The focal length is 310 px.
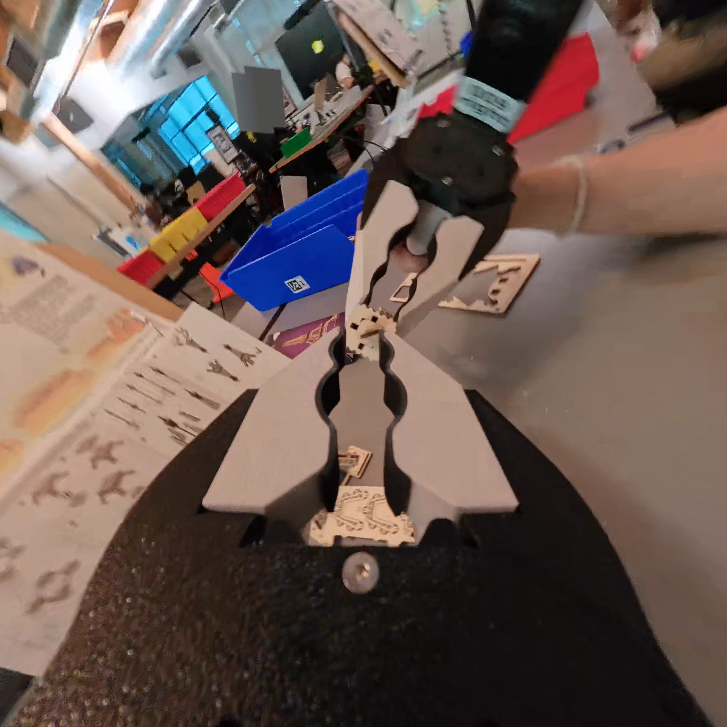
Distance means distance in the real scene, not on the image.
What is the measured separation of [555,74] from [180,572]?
74.3 cm

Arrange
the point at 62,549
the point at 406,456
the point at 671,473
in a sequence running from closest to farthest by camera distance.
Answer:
the point at 406,456 → the point at 671,473 → the point at 62,549

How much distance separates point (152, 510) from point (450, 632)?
0.195 feet

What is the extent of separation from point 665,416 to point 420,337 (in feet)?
0.70

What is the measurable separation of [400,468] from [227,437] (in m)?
0.04

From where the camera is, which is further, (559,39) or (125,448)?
(125,448)

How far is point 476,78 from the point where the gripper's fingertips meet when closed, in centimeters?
15.8

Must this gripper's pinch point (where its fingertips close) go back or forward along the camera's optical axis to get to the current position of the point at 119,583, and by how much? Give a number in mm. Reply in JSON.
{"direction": "back", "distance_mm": 101}

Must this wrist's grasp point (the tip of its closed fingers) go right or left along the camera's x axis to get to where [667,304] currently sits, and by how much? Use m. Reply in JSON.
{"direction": "right", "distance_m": 0.238}

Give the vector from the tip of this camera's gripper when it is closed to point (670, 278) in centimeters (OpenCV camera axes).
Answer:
(25.2, -5.5, 9.8)

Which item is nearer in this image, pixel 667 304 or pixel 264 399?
pixel 264 399

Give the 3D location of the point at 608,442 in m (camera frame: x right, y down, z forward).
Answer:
(0.162, 0.052, 0.201)

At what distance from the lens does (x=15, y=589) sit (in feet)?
0.78

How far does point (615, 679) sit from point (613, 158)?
12.91 inches

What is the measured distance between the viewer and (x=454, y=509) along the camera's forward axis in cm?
6.4

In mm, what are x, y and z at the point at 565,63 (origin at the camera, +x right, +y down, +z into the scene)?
(315, -468, 475)

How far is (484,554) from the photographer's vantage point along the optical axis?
0.06m

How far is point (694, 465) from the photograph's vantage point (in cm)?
17.4

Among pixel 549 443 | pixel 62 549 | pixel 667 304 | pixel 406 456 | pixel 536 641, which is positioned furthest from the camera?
pixel 62 549

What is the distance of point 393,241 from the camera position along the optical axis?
0.20 meters

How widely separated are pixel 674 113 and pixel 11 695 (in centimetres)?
165.5

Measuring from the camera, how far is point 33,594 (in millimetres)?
243

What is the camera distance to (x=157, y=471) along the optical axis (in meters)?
0.33

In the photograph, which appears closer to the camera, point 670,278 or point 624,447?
point 624,447

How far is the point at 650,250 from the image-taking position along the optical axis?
276 mm

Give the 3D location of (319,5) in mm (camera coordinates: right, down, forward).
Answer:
(-717, -5827, 4959)

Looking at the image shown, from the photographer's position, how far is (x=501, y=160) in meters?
0.20
